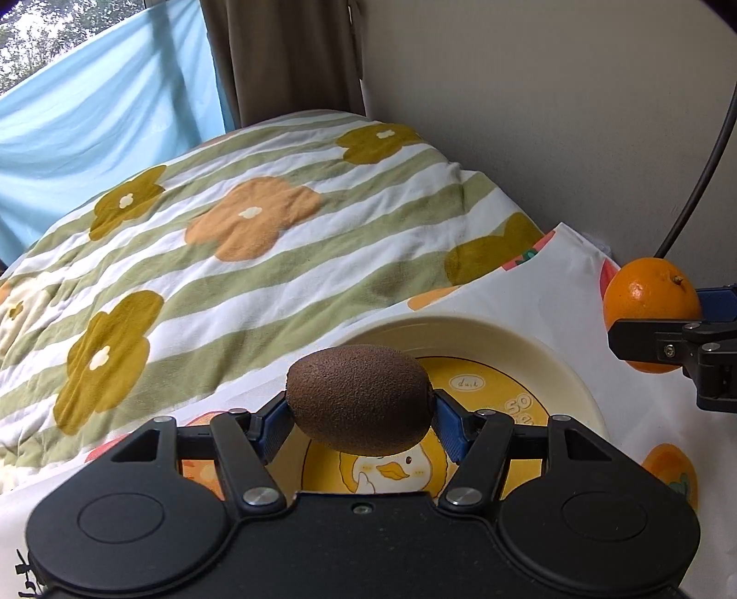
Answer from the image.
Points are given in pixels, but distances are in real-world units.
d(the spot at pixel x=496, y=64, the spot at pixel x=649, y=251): 0.558 metres
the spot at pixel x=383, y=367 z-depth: 0.131 metres
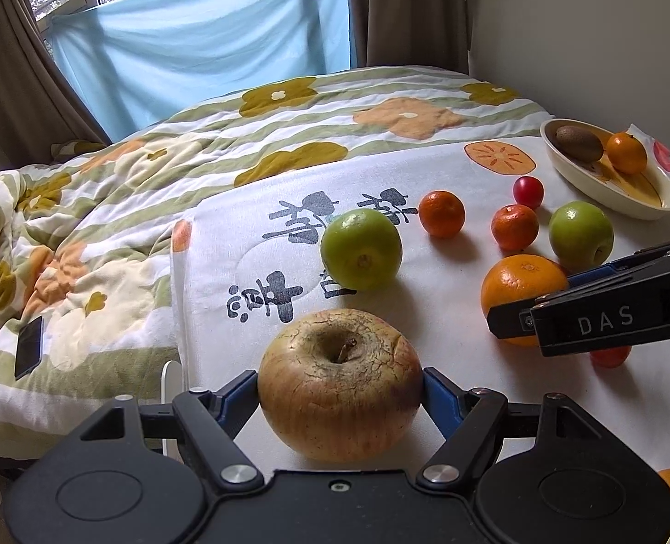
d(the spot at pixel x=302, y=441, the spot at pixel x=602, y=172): 0.434 metres
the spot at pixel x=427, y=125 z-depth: 0.802 metres
